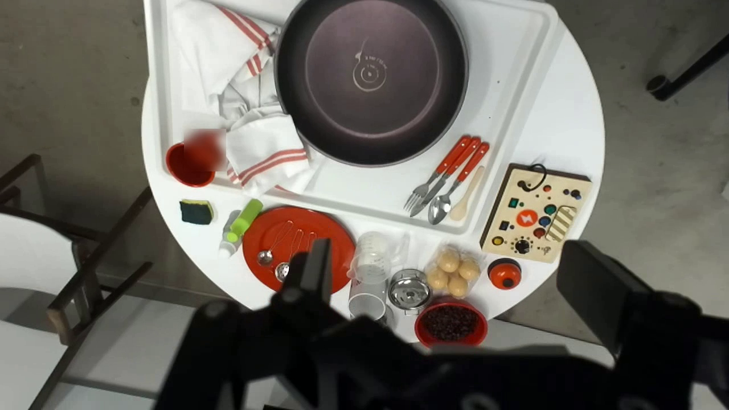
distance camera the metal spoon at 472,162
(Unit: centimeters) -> 78 centimeters
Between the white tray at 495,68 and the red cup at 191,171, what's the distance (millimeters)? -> 579 millimeters
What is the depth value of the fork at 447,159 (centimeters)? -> 78 centimeters
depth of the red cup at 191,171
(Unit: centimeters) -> 79 centimeters
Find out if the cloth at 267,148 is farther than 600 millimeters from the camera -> yes
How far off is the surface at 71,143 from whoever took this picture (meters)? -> 1.76 meters
